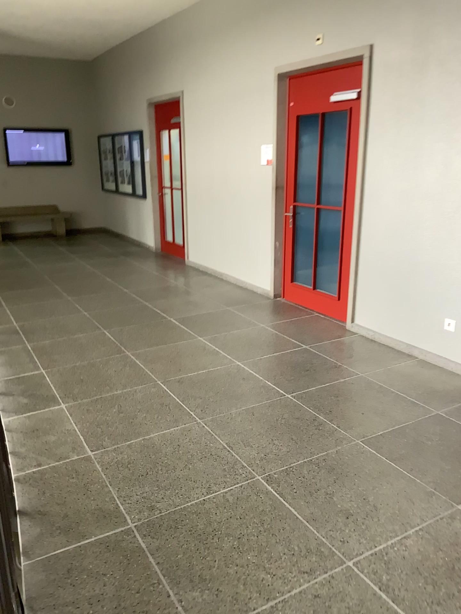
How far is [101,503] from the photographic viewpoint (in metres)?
2.45

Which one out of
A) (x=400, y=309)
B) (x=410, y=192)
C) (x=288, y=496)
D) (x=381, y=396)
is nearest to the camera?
(x=288, y=496)

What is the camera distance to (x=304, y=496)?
2492 mm

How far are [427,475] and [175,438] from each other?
1.40m

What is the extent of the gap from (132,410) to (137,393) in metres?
0.24

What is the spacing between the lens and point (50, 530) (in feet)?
7.46

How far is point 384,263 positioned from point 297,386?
4.74ft

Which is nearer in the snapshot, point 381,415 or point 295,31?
point 381,415

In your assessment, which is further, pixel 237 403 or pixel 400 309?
pixel 400 309

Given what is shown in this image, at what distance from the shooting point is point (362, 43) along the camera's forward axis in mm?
4250

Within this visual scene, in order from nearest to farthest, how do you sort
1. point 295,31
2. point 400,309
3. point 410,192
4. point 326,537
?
point 326,537
point 410,192
point 400,309
point 295,31

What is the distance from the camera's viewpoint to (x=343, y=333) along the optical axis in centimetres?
472

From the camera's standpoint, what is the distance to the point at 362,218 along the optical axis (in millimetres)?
4543

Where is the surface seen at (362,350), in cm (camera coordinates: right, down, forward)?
(113, 42, 434)

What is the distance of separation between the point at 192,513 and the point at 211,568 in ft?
1.12

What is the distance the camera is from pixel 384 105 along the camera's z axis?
4.15 m

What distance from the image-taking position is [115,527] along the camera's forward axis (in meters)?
2.29

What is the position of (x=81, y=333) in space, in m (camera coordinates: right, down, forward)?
(-1.38, 0.31, 4.76)

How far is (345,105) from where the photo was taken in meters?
4.69

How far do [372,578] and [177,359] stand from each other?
8.00 ft

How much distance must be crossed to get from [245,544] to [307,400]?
1410mm

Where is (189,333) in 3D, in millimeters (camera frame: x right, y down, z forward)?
(-368, 307, 4730)
